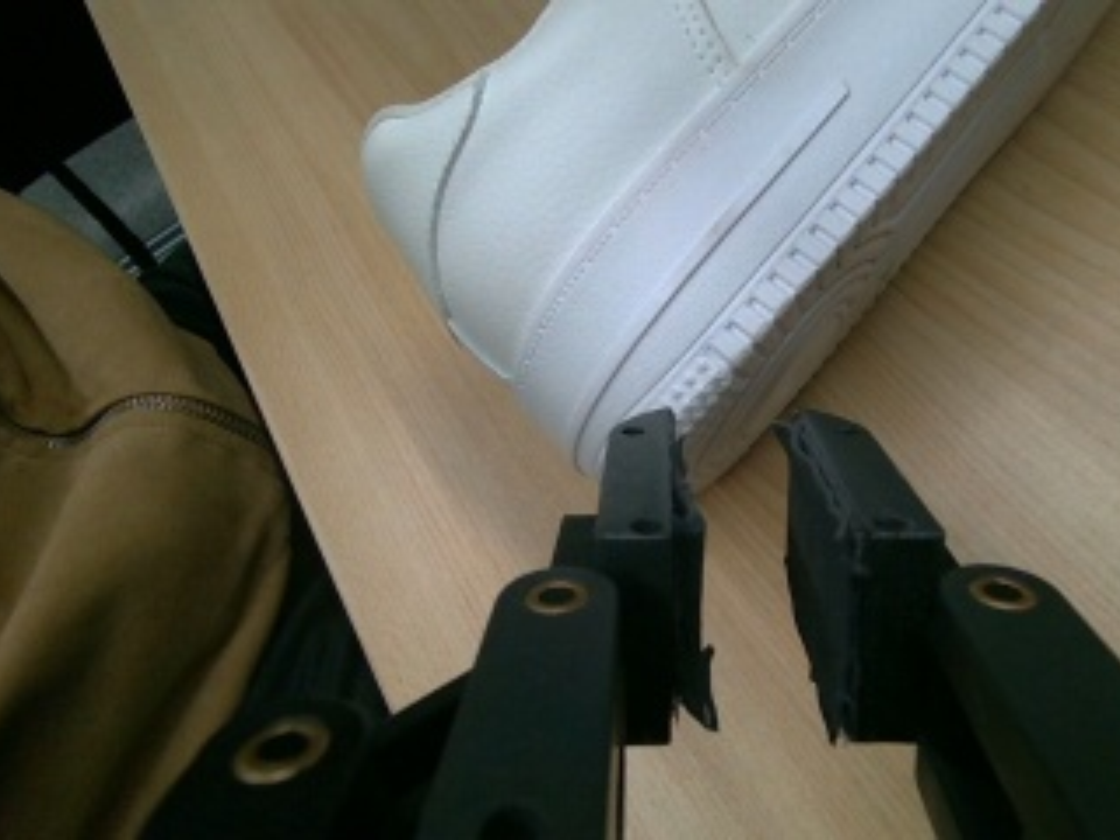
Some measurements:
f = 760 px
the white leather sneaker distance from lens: 130 mm
